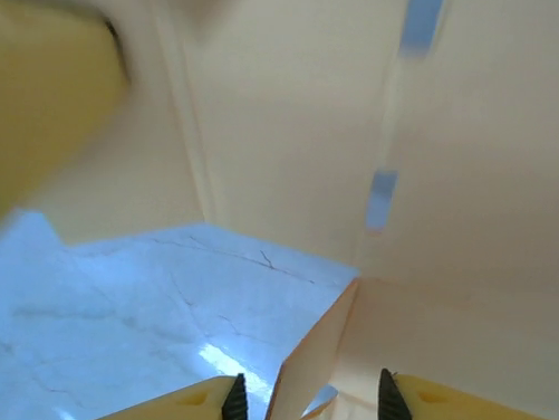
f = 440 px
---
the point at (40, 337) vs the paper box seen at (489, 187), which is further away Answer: point at (40, 337)
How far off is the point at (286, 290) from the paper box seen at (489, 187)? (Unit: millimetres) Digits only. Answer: 78
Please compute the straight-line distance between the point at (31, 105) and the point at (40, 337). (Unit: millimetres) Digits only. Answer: 174
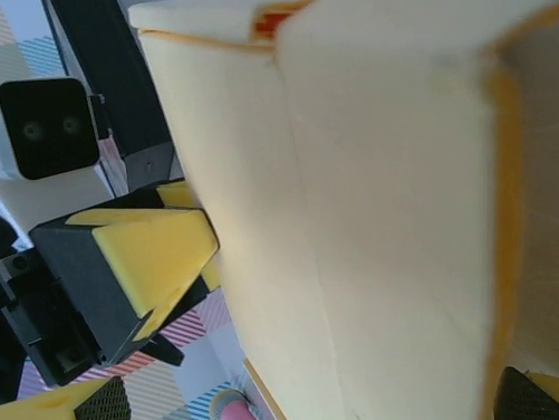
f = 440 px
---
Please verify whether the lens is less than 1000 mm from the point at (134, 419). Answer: yep
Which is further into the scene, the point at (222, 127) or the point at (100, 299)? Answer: point at (100, 299)
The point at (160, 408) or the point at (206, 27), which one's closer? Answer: point at (206, 27)
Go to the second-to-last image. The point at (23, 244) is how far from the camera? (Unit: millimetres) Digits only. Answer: 219
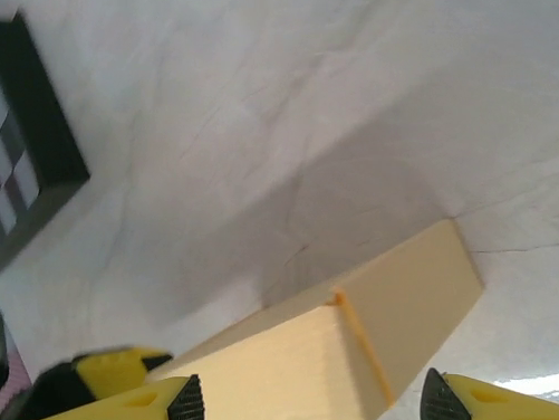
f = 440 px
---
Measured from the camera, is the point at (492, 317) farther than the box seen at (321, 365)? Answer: yep
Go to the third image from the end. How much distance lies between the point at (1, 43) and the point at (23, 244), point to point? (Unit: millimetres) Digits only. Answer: 181
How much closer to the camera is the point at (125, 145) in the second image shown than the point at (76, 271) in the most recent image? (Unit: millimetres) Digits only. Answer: 175
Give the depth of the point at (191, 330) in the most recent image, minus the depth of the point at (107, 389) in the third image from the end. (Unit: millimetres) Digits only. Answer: 185
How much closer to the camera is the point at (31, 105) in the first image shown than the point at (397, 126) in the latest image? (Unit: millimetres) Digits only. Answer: 149
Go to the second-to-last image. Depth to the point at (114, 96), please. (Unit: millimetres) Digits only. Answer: 327
